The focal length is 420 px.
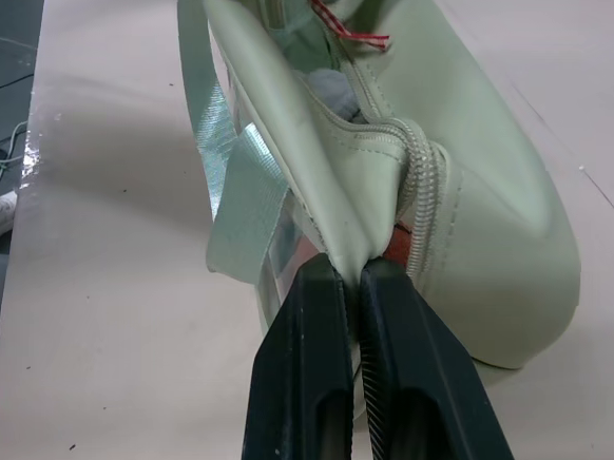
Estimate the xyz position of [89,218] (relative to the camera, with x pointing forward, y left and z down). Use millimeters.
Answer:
(259, 137, -7)

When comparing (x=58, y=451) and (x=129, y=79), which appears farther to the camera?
(x=129, y=79)

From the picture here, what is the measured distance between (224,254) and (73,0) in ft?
1.286

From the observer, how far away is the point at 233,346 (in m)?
0.218

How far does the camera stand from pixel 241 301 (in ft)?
0.757

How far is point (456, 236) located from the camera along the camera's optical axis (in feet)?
0.337

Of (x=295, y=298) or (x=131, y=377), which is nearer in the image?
(x=295, y=298)

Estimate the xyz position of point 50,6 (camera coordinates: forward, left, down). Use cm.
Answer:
(38.7, 24.6, -21.4)

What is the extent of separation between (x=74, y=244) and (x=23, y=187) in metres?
0.065

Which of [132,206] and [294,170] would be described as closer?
[294,170]

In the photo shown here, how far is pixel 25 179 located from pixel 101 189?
56 mm

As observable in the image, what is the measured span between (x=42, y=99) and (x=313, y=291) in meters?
0.339

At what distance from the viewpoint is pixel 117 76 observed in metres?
0.330

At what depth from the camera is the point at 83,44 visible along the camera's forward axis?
0.354 meters

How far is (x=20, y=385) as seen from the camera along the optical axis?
21.0 cm

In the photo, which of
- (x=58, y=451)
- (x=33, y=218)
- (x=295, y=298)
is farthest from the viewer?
(x=33, y=218)

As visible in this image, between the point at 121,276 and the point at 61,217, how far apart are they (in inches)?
2.50

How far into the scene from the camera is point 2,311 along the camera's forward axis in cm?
23.0

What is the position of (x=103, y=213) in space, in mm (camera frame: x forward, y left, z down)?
(261, 129, -11)

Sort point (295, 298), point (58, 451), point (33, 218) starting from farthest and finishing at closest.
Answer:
point (33, 218) → point (58, 451) → point (295, 298)

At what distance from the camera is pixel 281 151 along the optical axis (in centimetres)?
9.2

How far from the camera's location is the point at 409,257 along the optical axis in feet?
0.326

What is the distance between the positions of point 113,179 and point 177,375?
0.460 ft
